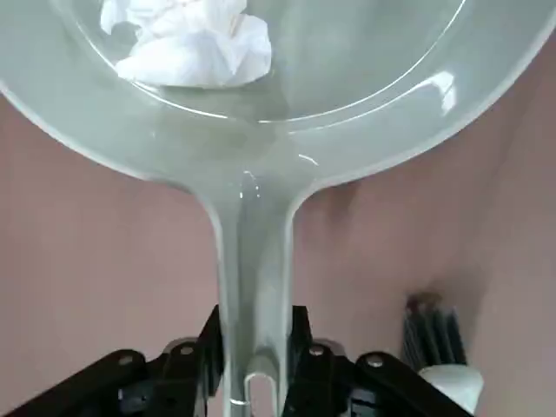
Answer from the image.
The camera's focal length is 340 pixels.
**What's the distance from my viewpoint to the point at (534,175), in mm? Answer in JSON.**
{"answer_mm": 196}

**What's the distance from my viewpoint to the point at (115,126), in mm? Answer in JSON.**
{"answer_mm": 132}

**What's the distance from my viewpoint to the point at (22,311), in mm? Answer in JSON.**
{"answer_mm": 286}

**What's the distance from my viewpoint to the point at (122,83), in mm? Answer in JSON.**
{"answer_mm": 151}

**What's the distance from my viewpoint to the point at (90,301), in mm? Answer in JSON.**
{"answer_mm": 273}

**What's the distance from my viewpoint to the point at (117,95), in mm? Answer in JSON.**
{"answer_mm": 144}

